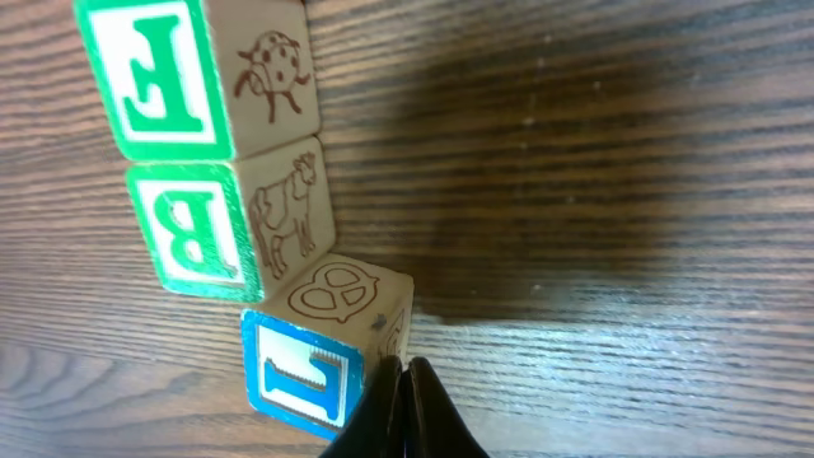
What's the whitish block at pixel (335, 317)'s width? Approx. 1.2 in
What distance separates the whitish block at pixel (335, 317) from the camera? Approx. 3.4 in
